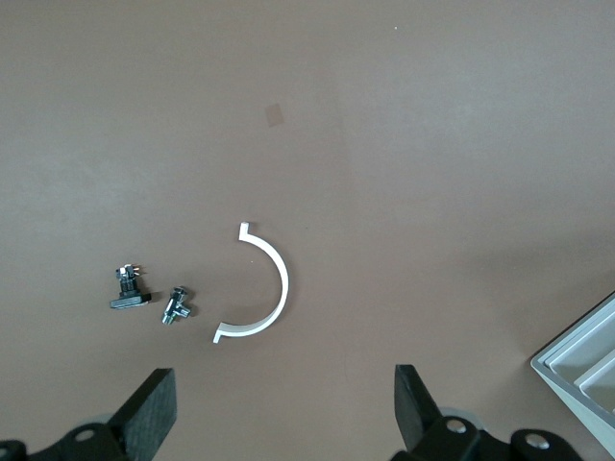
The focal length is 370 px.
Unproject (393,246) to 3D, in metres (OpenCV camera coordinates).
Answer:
(0.129, 0.018, 0.579)

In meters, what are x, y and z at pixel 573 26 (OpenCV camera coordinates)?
(0.379, -0.301, 0.534)

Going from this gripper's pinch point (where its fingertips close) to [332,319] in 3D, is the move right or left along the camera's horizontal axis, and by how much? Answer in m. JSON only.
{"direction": "right", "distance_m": 0.046}

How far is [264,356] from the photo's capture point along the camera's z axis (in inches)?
23.79

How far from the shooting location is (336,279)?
587 mm

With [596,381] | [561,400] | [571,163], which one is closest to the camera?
[596,381]

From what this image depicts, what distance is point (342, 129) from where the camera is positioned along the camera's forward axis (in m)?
0.556

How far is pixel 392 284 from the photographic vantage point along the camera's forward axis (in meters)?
0.587

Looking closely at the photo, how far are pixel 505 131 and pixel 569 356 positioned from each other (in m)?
0.362

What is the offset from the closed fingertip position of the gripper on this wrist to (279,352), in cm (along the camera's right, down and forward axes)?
(-4.0, 13.0, 43.9)

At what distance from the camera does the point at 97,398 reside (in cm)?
61.5

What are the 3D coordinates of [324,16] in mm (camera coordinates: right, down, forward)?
(20, -316, 535)

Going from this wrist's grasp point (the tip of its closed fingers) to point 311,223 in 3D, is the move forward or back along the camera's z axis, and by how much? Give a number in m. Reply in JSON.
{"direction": "forward", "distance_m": 0.411}

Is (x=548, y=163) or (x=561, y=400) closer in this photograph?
(x=548, y=163)

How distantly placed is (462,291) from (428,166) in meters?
0.205

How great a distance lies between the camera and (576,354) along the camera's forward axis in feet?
1.870

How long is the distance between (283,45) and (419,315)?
0.461 m

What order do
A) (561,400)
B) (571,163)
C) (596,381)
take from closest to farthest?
(596,381)
(571,163)
(561,400)

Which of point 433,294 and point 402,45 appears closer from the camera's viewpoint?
point 402,45

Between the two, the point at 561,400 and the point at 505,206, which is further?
the point at 561,400

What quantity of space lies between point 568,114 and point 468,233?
228 mm

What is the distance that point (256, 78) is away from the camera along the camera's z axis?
0.547 meters

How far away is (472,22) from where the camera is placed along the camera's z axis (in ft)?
1.755

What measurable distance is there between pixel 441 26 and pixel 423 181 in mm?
225

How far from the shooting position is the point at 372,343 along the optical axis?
600mm

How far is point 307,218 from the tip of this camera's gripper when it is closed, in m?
0.419

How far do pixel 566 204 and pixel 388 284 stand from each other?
11.78 inches
